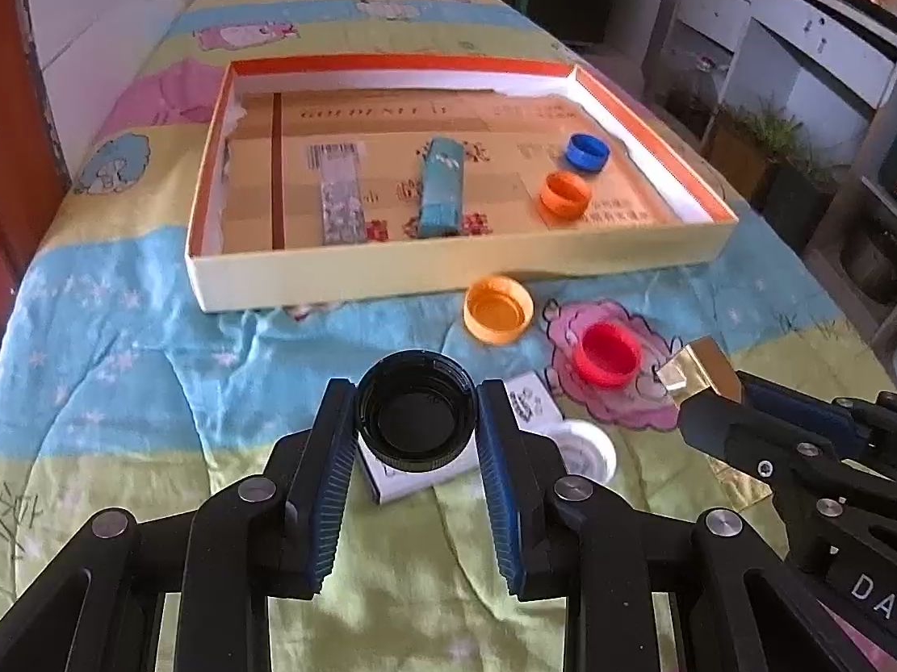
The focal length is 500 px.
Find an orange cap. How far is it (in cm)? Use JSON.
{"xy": [498, 303], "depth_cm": 22.6}
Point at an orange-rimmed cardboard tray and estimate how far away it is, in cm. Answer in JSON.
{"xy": [278, 110], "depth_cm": 34.5}
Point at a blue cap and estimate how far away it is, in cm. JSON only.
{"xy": [588, 154], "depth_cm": 33.7}
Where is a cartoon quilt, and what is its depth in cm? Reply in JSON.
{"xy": [130, 398], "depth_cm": 17.1}
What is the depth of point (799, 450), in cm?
9.8
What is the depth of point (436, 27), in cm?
55.3
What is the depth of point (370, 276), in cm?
21.4
